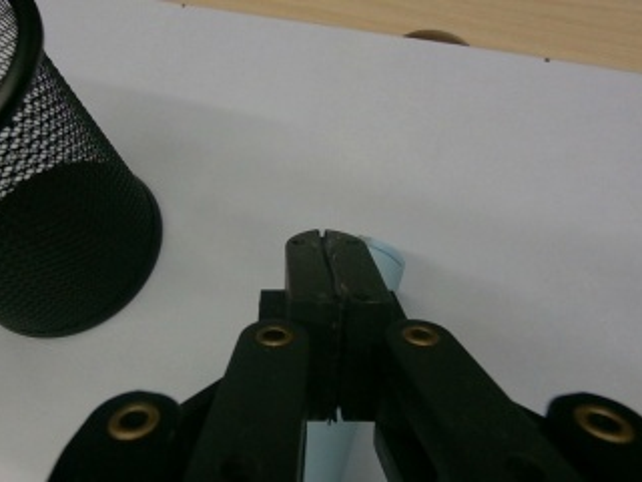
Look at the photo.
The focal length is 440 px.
Checking: how far is point (245, 171) from my camera right now? Answer: 7.8 in.
Checking: how far is point (418, 59) from my camera right now? Answer: 9.0 in.
Checking: how far is point (213, 41) from my camera right now? Answer: 9.3 in.
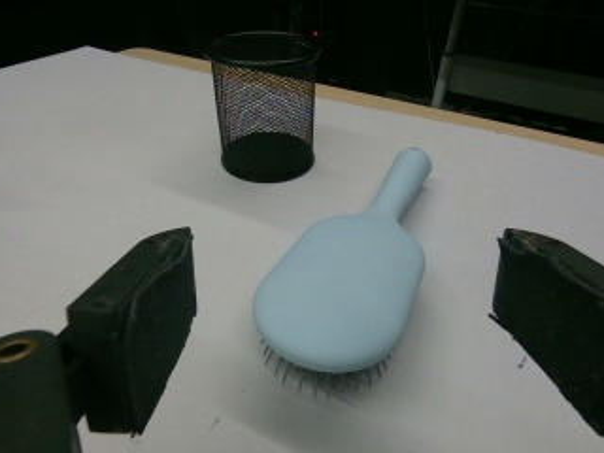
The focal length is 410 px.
Checking: how far is point (448, 78) from my camera right now? Answer: 62.7 in.
Checking: how far is point (335, 223) from my camera right now? Answer: 9.6 in.
Checking: how far is point (116, 178) from my camera right now? Answer: 13.5 in.
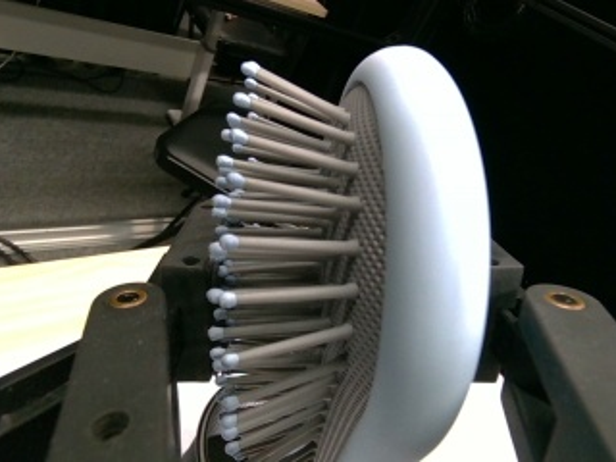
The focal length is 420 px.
Checking: how far is point (308, 58) from my camera right now? Answer: 52.5 in.
Checking: how far is point (343, 35) from my camera right now? Answer: 45.8 in.
Checking: how far is point (68, 245) from my camera right now? Answer: 45.3 in.
